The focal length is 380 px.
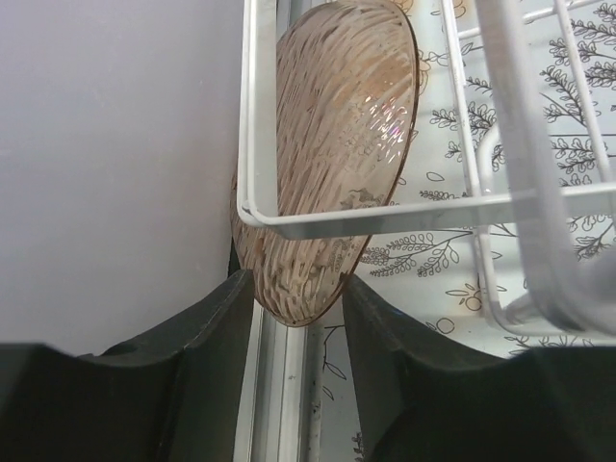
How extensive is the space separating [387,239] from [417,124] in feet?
0.166

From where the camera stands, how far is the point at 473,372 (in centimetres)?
4.2

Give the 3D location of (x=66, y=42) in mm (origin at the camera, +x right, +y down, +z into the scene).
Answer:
(-71, -58, 114)

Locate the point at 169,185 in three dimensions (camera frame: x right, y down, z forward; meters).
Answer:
(-0.055, -0.021, 0.158)

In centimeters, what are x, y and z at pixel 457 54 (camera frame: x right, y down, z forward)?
(6.7, -7.6, 15.8)

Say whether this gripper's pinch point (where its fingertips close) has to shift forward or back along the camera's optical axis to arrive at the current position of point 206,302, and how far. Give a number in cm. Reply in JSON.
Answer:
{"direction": "back", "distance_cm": 4.1}

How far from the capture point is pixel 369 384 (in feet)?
0.285

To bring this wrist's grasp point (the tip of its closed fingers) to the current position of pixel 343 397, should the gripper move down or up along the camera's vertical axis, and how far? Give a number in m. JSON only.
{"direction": "down", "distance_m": 0.045}

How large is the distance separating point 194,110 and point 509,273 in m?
0.146

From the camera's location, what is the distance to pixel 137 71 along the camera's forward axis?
139mm

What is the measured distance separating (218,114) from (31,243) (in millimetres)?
109

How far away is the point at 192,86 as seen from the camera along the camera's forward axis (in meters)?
0.169

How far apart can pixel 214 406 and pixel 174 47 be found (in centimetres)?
14.3

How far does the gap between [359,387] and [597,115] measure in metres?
0.127

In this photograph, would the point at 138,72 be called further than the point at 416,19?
No

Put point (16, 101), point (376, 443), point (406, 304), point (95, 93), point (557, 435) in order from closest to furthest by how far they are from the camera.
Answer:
1. point (557, 435)
2. point (376, 443)
3. point (16, 101)
4. point (95, 93)
5. point (406, 304)

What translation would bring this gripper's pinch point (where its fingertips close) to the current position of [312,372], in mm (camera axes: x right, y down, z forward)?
(6, 41, 12)

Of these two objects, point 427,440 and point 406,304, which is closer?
point 427,440

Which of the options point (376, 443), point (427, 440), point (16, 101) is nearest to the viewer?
point (427, 440)

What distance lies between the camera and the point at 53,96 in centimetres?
11.0

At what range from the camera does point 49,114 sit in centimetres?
10.9

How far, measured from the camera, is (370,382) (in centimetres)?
8.5

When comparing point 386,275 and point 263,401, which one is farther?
point 263,401

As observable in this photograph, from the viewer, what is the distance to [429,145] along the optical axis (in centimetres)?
15.4

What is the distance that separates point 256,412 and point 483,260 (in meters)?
0.124

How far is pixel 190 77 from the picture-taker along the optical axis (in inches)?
6.58

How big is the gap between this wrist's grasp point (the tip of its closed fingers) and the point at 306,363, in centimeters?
4.3
